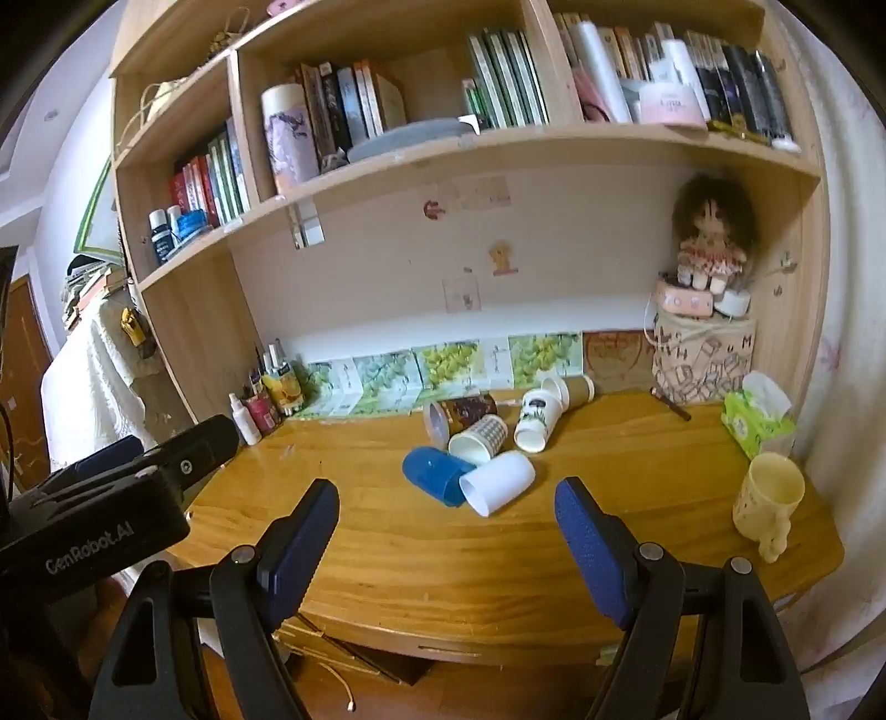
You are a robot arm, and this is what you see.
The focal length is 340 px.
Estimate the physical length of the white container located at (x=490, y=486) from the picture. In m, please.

About 0.102 metres

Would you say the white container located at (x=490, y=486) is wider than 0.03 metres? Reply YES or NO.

YES

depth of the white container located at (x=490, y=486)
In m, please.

About 0.427 metres

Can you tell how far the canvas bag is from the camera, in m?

About 0.483 metres

